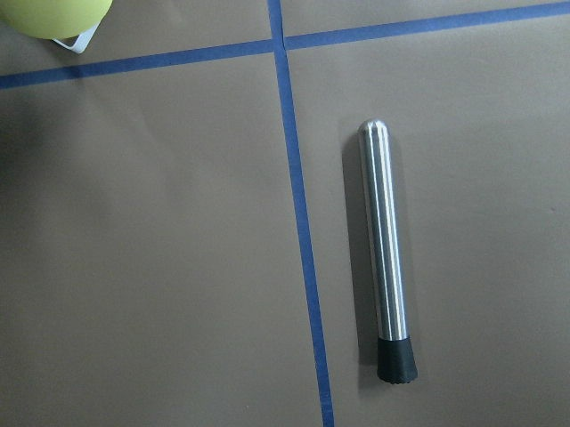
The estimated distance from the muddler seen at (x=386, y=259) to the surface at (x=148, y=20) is 260 millimeters.
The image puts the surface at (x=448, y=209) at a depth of 339 millimeters.
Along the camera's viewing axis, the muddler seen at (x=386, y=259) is 324 millimeters out.
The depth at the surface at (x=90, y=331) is 343 millimeters.
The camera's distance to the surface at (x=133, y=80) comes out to 322 millimeters.
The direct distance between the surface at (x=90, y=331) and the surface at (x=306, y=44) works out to 291 millimeters.
